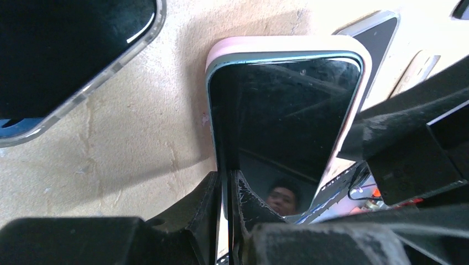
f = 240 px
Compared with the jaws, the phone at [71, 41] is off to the left.
